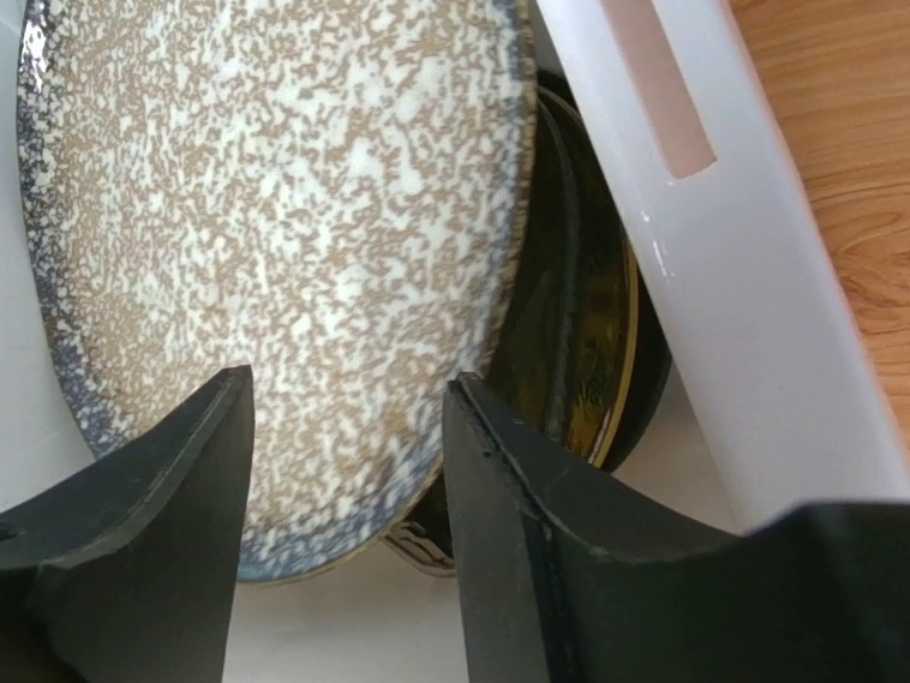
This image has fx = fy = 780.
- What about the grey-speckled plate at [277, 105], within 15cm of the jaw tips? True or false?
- True
